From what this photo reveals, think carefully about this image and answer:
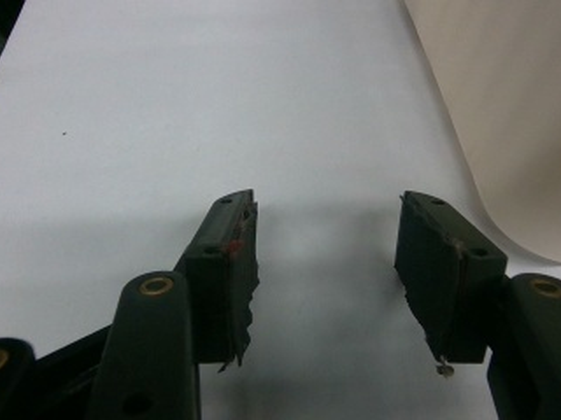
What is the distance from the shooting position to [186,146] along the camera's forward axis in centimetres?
13.7

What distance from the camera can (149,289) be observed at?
6.6 cm

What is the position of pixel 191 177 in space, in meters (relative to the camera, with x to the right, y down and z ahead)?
(-0.030, -0.011, 0.130)

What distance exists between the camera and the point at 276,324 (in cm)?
10.6

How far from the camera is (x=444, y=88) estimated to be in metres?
0.14

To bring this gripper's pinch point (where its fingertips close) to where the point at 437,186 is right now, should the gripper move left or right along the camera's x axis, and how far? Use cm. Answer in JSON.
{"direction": "right", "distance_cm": 4.0}

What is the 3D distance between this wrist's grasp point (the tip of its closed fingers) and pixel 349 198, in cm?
1.9

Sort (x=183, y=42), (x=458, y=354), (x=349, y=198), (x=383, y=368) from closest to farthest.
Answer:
(x=458, y=354)
(x=383, y=368)
(x=349, y=198)
(x=183, y=42)

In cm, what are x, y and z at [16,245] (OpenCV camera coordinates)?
(-8.1, 1.1, 11.9)

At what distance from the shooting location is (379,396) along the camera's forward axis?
9.6 cm

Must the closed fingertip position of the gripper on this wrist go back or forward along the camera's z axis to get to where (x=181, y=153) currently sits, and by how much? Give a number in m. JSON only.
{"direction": "forward", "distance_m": 0.024}

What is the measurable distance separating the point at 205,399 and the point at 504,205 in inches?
3.77

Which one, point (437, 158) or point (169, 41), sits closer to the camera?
point (437, 158)

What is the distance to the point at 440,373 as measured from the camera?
91 mm

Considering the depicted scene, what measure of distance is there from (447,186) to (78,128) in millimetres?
135

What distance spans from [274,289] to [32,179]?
0.301 ft

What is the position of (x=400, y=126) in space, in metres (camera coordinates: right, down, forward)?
(0.045, -0.031, 0.140)

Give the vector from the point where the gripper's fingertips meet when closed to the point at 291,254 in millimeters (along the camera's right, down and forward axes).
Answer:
(-10, 7, 4)

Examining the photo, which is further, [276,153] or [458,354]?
[276,153]

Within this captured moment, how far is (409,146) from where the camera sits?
136mm

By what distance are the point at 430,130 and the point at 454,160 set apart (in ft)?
0.05

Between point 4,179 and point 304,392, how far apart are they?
0.12 m

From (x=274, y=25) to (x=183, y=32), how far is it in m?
0.04

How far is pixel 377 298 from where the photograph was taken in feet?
0.35

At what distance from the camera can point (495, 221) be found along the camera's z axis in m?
0.11

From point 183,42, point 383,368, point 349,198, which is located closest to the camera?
point 383,368
